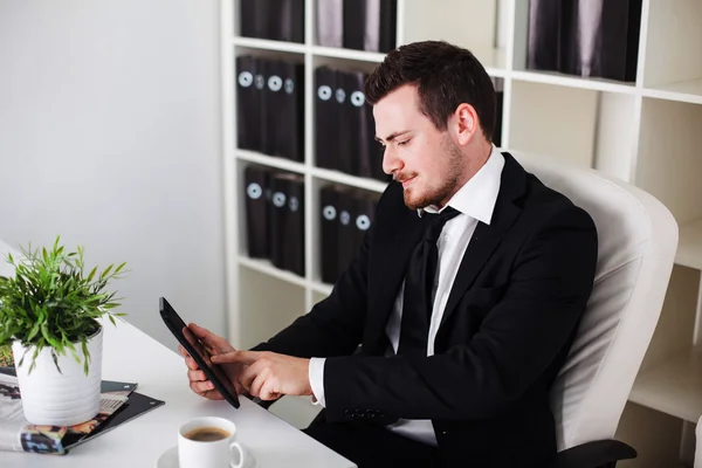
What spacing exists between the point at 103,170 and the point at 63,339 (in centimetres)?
165

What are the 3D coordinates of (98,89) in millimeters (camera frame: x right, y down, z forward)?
(-758, -434, 2869)

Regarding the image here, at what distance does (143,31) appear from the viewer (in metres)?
2.93

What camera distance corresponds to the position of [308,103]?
9.45 ft

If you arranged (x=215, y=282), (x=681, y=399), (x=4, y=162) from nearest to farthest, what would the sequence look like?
1. (x=681, y=399)
2. (x=4, y=162)
3. (x=215, y=282)

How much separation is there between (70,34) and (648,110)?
5.37 feet

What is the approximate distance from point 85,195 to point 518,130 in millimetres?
1338

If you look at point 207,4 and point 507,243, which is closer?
point 507,243

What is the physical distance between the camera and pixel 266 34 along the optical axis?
2.96m

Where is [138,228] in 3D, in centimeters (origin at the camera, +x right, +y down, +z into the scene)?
(-68, -2, 306)

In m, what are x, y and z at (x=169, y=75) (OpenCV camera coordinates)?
(-0.58, -0.50, 3.02)

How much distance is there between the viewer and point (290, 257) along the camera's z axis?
10.1 ft

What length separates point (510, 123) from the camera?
2.40 meters

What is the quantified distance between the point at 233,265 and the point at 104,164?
58 cm

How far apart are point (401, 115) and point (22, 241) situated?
152 centimetres

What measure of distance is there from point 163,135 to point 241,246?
1.54 ft

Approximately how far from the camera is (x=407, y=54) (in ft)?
5.71

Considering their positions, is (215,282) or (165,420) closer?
(165,420)

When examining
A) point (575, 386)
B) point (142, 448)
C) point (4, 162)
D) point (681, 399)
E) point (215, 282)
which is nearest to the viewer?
point (142, 448)

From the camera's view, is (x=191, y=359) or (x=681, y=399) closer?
(x=191, y=359)

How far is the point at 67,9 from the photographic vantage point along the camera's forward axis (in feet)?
9.02

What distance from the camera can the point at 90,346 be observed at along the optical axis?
141cm

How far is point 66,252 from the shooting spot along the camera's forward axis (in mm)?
2957
